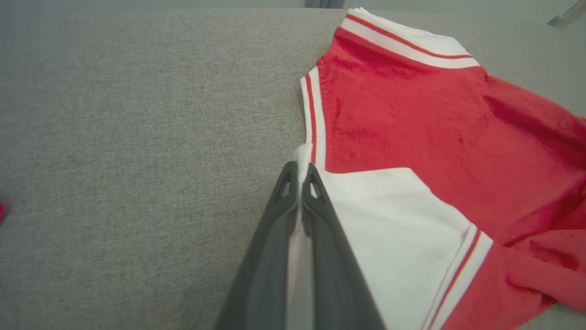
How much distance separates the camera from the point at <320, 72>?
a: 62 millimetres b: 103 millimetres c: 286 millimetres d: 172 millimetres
d
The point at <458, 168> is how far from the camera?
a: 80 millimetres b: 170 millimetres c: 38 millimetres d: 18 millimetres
b
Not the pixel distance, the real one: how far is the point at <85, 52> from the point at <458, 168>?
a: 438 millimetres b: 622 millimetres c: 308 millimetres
c
